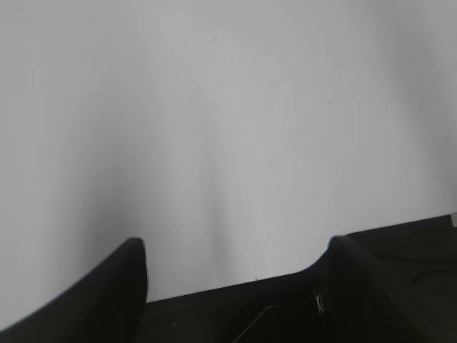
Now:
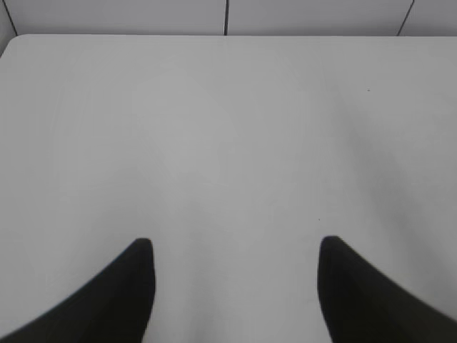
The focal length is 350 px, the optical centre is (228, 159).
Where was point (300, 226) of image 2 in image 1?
[302, 114]
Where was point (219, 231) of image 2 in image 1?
[208, 129]
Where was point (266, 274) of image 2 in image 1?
[265, 174]
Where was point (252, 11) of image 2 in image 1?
out of view
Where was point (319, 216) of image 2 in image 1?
[325, 99]
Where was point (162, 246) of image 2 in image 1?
[144, 153]
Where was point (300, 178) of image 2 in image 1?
[302, 50]
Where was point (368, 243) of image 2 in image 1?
[380, 127]
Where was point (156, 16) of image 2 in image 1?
out of view
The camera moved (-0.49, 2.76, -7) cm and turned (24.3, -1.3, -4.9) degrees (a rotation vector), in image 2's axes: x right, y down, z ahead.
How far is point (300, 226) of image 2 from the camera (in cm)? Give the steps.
Match in image 1: (302, 114)
Lens distortion: small
Without the rotation = (302, 114) rotated by (-24.3, 1.3, 4.9) degrees = (311, 273)
Parallax in y = 273 - 226 = 47 px
Pixels from centre = 273 - 159 = 114 px
Depth = (focal length * move down - pixels from centre * move ahead) / parallax = (350 * 2.76 - 114 * (-7)) / 47 = (966 - (-798)) / 47 = 1764 / 47 = 37.5 cm
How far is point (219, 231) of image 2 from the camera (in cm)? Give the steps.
Match in image 1: (208, 129)
Lens distortion: small
Without the rotation = (208, 129) rotated by (-24.3, 1.3, 4.9) degrees = (211, 281)
Parallax in y = 281 - 231 = 50 px
Pixels from centre = 281 - 159 = 122 px
Depth = (focal length * move down - pixels from centre * move ahead) / parallax = (350 * 2.76 - 122 * (-7)) / 50 = (966 - (-854)) / 50 = 1820 / 50 = 36.4 cm
